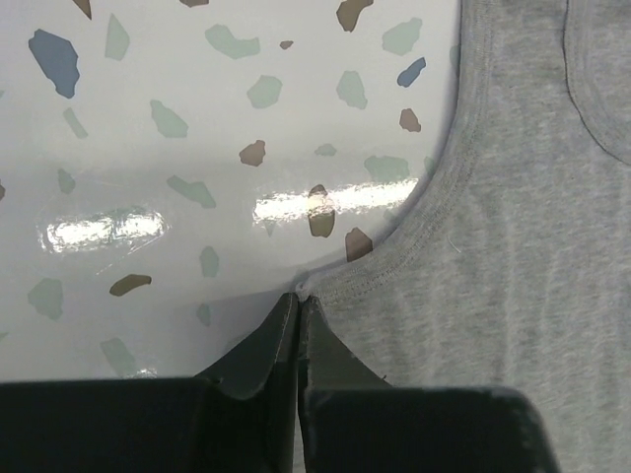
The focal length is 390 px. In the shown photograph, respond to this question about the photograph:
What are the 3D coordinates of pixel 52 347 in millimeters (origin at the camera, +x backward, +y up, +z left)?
(-132, -37, 93)

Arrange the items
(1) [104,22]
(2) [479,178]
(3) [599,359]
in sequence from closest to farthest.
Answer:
(1) [104,22], (2) [479,178], (3) [599,359]

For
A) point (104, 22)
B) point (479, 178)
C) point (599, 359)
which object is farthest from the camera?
point (599, 359)

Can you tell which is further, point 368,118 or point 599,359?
point 599,359

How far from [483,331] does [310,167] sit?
11.0 cm

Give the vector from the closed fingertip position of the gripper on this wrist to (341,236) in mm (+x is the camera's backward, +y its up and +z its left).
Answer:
(-8, 26, -16)

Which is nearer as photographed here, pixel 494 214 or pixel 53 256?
pixel 53 256

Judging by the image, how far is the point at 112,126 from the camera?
0.432ft

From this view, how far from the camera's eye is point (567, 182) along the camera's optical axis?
0.600 ft

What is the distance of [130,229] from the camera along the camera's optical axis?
0.14 meters

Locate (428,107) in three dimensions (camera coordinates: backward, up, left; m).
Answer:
(-0.162, 0.056, -0.045)

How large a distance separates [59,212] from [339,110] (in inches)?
4.22

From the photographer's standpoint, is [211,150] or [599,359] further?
[599,359]

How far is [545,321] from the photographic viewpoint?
18.6 cm

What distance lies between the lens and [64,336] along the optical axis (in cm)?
13.3

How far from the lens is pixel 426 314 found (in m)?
0.17

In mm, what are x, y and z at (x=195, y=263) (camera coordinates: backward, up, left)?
(-142, -9, 47)

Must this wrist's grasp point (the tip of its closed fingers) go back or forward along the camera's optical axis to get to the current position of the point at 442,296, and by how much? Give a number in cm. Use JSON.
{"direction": "forward", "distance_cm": 2.1}

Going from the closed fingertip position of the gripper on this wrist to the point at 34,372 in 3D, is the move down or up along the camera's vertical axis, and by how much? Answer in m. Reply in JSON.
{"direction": "down", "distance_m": 0.022}

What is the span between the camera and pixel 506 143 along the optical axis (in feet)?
0.57

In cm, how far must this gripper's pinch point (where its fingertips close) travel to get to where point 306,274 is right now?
1.2

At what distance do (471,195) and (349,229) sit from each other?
5.9 cm

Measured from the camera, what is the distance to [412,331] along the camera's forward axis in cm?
16.7

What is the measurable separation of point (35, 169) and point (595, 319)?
0.25m

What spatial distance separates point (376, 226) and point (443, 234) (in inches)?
1.25

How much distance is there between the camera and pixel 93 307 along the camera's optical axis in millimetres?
134

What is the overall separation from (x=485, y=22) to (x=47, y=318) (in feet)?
0.68
